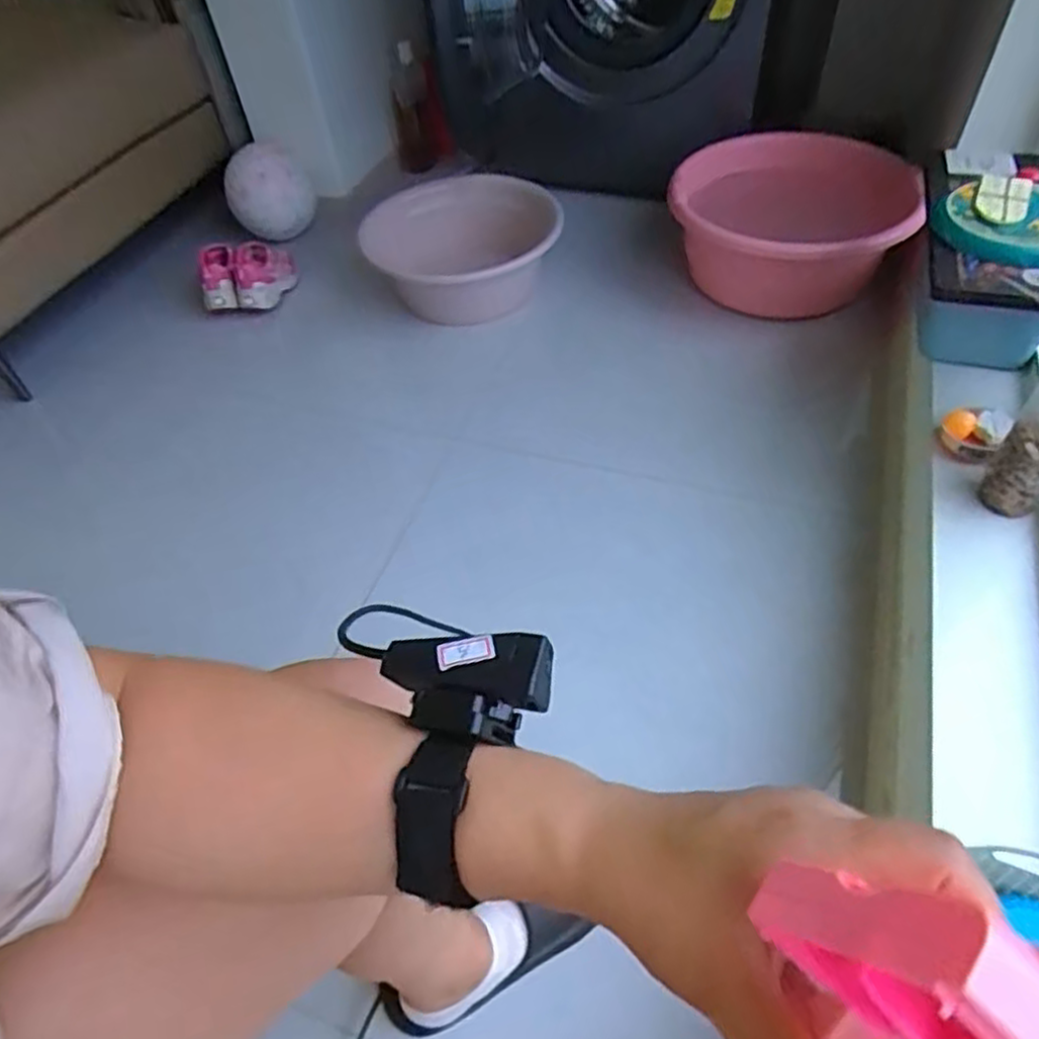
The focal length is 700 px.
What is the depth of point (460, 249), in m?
1.36
